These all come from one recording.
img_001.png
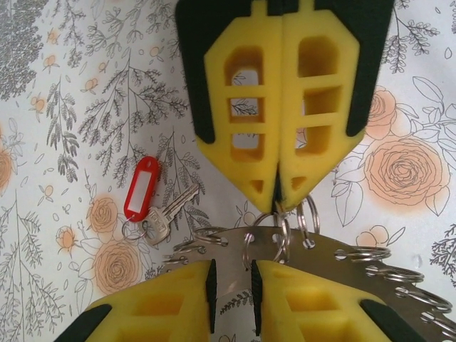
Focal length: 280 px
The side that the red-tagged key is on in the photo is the left.
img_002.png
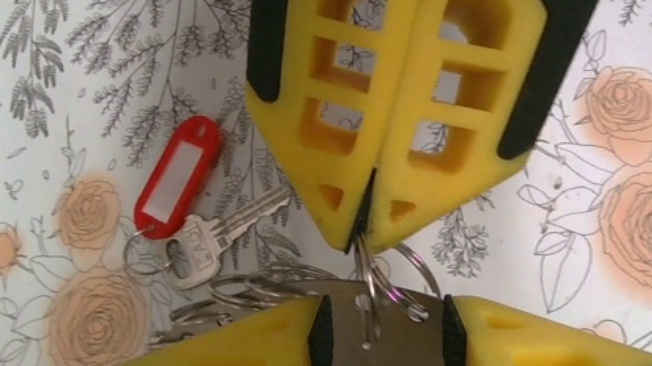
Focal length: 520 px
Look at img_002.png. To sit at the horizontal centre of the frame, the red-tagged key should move right.
